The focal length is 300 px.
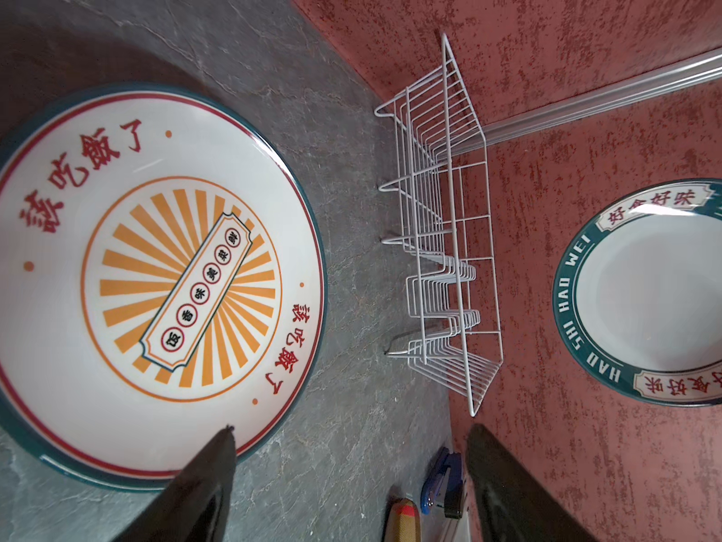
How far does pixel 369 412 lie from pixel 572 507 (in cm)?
56.7

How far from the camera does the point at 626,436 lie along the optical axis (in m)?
0.594

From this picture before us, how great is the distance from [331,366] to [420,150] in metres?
0.438

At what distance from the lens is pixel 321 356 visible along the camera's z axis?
1.014 feet

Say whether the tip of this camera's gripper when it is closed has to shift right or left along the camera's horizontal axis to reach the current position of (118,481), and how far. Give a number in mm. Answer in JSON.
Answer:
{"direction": "left", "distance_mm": 103}

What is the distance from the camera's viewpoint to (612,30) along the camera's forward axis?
44.1 centimetres

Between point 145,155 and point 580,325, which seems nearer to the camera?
point 145,155

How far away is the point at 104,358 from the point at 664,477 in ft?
2.797

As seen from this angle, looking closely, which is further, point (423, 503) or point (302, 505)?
point (423, 503)

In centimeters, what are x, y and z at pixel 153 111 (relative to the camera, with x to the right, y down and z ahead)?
(-11.2, -8.0, 16.0)

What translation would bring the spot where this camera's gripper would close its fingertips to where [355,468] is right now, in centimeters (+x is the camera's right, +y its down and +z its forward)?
(-0.3, 15.8, 25.1)

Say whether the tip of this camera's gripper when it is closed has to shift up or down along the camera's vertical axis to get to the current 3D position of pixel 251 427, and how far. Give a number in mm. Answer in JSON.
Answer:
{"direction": "down", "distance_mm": 44}

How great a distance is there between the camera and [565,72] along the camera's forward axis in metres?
0.530

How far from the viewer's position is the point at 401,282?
0.505 meters

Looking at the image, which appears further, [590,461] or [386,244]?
[590,461]

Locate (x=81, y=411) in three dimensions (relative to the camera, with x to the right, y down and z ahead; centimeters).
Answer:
(-12.5, 5.9, 13.2)

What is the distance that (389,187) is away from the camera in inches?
18.92

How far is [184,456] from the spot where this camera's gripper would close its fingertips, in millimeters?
123

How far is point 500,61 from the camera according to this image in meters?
0.481

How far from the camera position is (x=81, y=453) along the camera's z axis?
12.4 centimetres

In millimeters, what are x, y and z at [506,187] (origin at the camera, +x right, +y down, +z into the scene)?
(329, -177, 700)

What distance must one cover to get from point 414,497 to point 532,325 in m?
0.411

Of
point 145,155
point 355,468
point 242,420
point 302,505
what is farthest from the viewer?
point 355,468

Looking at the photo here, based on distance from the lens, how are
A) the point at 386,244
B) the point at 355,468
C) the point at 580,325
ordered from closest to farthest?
the point at 580,325 < the point at 355,468 < the point at 386,244

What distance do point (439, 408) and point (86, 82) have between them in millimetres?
656

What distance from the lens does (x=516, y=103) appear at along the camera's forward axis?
0.612 m

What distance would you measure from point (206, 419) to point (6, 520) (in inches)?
3.17
